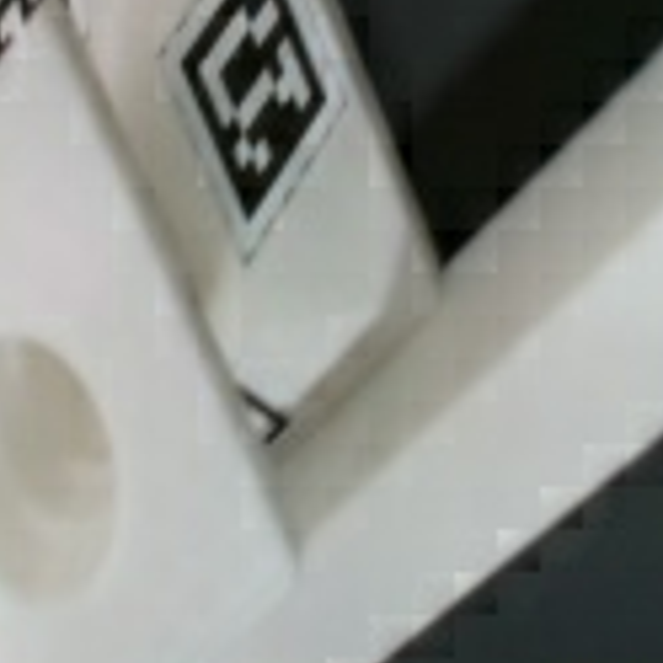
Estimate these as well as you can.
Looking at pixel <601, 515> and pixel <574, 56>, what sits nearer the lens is pixel <574, 56>.
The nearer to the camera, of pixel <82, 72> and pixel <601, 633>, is pixel <82, 72>.
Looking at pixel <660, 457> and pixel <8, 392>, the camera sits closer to pixel <8, 392>.
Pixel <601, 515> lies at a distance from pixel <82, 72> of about 5.1 inches.
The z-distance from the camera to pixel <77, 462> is 5.4 inches.
